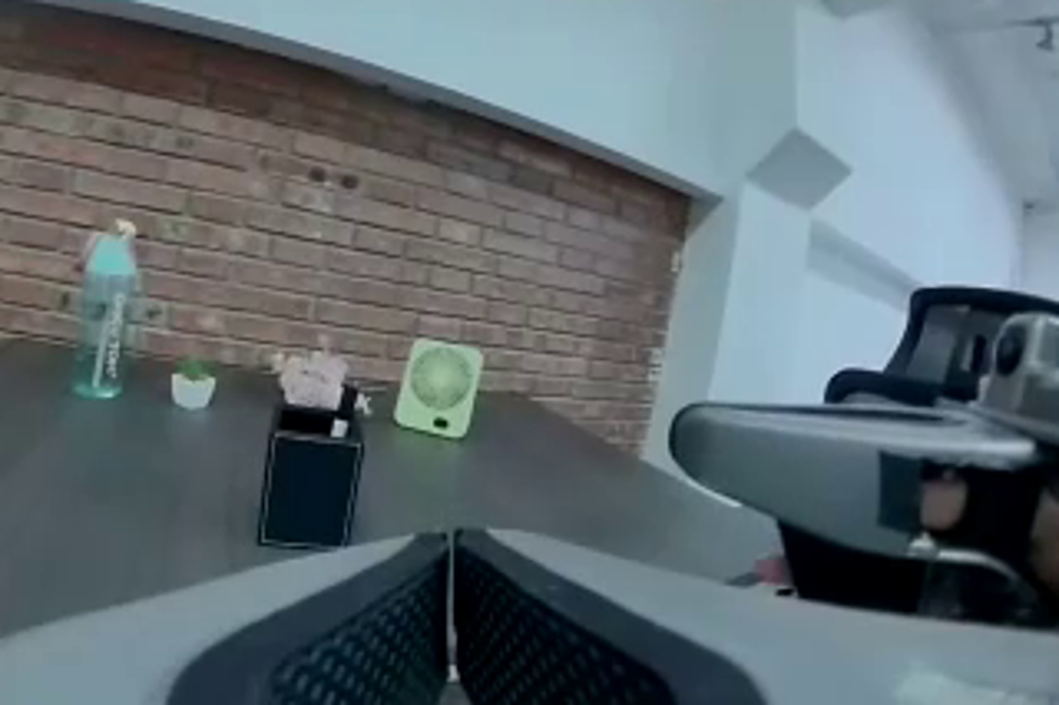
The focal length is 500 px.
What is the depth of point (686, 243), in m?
1.54
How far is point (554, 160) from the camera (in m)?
1.32
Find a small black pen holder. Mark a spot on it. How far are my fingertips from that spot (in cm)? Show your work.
Where the fingertips would meet: pixel (500, 518), depth ≈ 11.0 cm
Small black pen holder: pixel (309, 484), depth ≈ 44.8 cm
Ahead = object depth − fingertip depth = 44.8 − 11.0 = 33.8 cm
Right of the fingertips ≈ -15.8 cm
Down from the fingertips ≈ 13.5 cm
Total distance = √(ahead² + right² + down²) = √(33.8² + (-15.8)² + 13.5²) = 39.7 cm
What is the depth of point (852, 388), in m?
0.72
